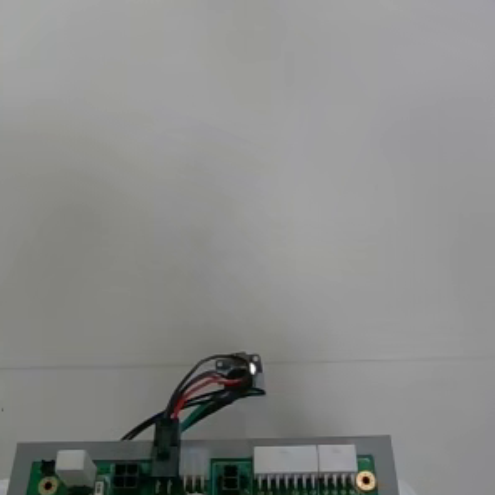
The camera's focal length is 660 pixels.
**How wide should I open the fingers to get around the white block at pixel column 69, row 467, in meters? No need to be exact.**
0.02 meters

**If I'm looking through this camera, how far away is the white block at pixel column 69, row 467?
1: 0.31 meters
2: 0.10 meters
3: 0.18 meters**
1

